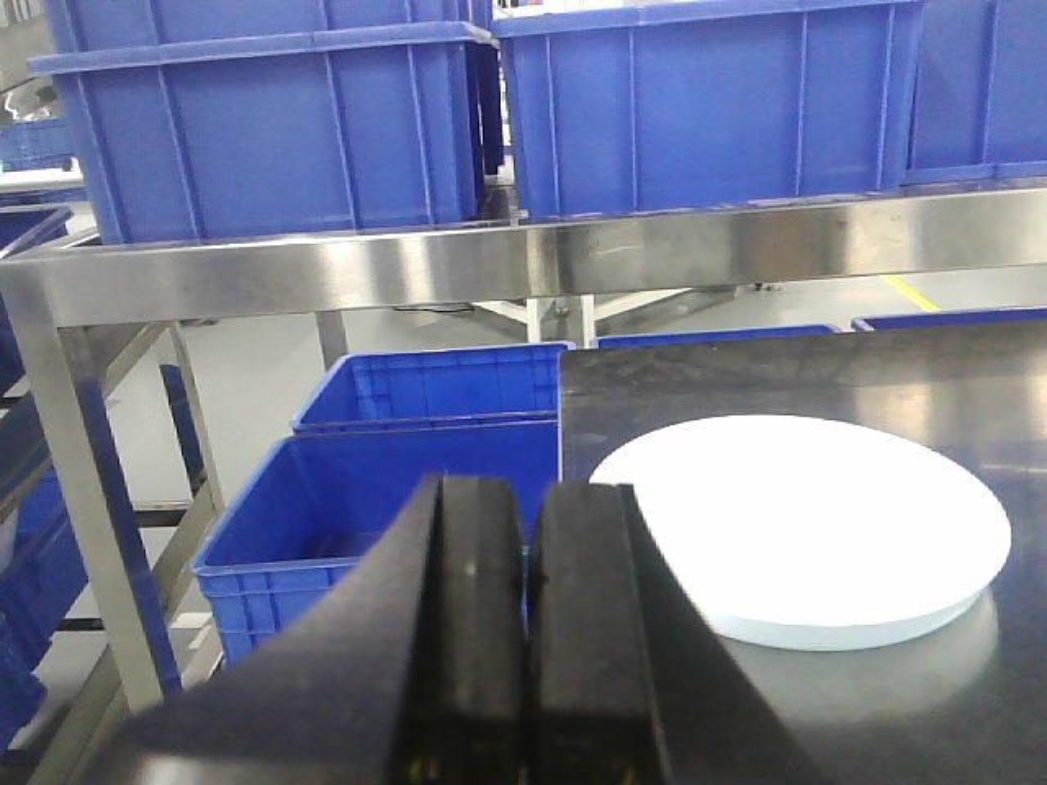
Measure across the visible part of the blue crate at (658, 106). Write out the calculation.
True size ≈ 32.3 cm
Opposite edges: (511, 120), (913, 83)
Size in the image = sqrt((913 - 511)^2 + (120 - 83)^2) = 404 px
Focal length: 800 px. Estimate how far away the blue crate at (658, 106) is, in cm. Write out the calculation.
Distance = focal length * true size / size in the image = 800 * 32.3 / 404 = 64.0 cm
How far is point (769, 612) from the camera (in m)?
0.318
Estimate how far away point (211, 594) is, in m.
0.898
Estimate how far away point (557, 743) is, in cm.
7.3
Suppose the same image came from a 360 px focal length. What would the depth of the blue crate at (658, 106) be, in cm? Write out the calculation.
Distance = focal length * true size / size in the image = 360 * 32.3 / 404 = 28.8 cm
